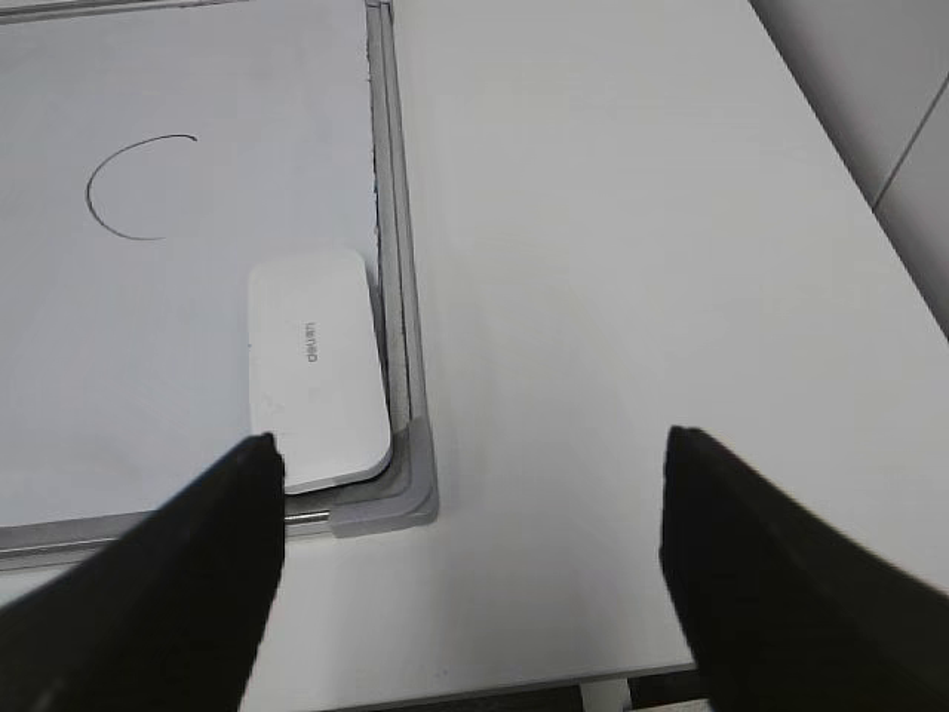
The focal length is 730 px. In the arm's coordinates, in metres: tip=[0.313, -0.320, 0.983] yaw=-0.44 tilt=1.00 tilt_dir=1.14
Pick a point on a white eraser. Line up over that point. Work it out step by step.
White eraser: pixel (318, 392)
Where the gripper would land: (470, 655)
Offset right in the image ≈ -0.064 m
Offset up in the image ≈ 0.101 m
Image right, in the arm's axes = (cos(yaw), sin(yaw)) = (cos(-0.44), sin(-0.44)) = (0.905, -0.426)
Image up, in the arm's axes = (-sin(yaw), cos(yaw)) = (0.426, 0.905)
Move = offset right × image right + offset up × image up = -0.064 × (0.905, -0.426) + 0.101 × (0.426, 0.905) = (-0.015, 0.119) m
Target = tip + move = (0.313, -0.320) + (-0.015, 0.119) = (0.298, -0.201) m
Distance to move = √((-0.015)² + 0.119²) = 0.120 m
Lined up before moving (within 0.02 m)? 0.120 ≥ 0.02, so no
